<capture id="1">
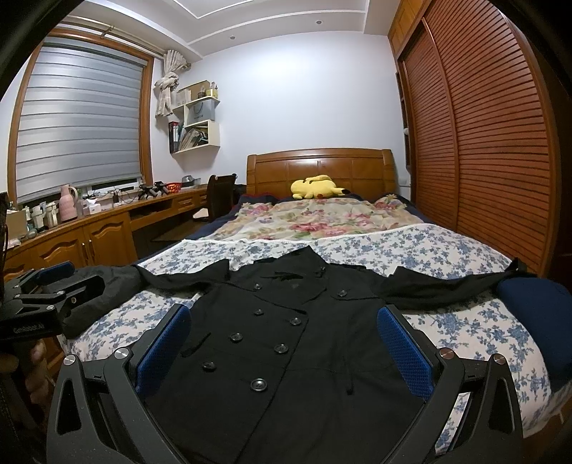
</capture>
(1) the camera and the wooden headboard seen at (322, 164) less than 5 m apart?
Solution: Yes
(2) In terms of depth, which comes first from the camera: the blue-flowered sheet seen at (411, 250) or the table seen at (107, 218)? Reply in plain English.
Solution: It looks like the blue-flowered sheet is nearer.
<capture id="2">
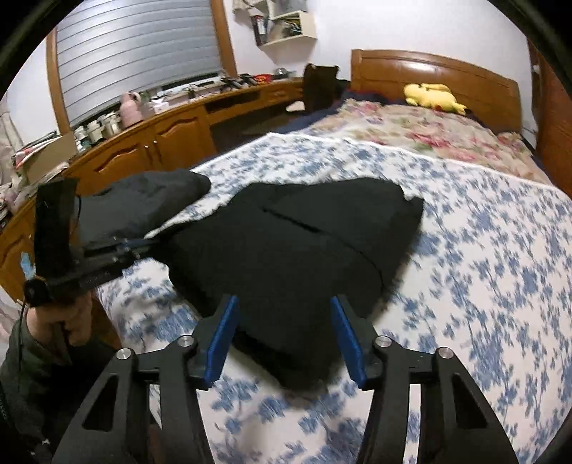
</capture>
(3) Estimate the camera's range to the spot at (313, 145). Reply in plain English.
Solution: Looks like 0.68 m.
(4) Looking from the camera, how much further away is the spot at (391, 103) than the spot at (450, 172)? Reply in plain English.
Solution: The spot at (391, 103) is farther by 0.72 m.
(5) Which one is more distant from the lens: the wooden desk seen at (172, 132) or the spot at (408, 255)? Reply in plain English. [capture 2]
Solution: Farther: the wooden desk seen at (172, 132)
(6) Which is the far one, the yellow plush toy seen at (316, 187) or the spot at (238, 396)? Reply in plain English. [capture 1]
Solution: the yellow plush toy seen at (316, 187)
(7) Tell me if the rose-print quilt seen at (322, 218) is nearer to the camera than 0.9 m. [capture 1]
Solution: No
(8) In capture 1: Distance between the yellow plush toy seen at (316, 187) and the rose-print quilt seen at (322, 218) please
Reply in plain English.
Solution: 0.51 m or so.
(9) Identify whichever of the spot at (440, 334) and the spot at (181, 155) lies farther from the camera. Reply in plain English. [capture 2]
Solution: The spot at (181, 155), I'd say.
